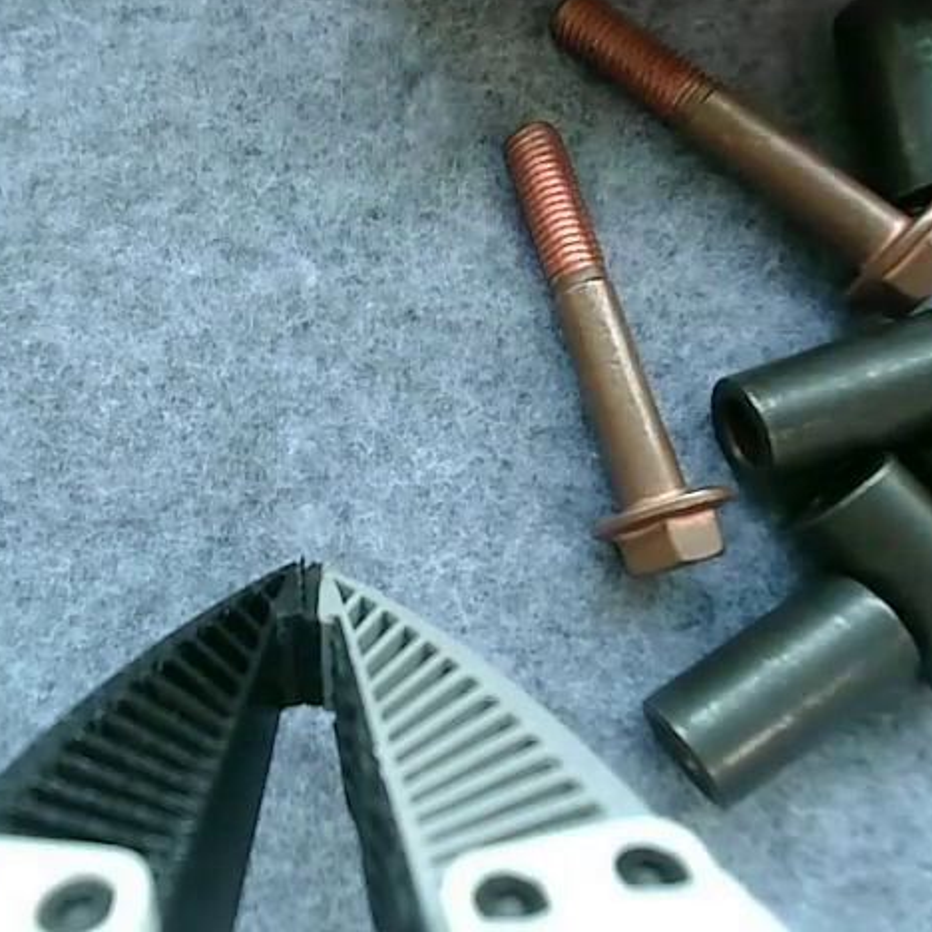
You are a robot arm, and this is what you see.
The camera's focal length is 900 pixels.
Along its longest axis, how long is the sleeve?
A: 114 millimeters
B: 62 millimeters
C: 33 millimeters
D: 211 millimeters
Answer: C
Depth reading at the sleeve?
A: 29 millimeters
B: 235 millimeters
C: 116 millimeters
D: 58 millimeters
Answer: C
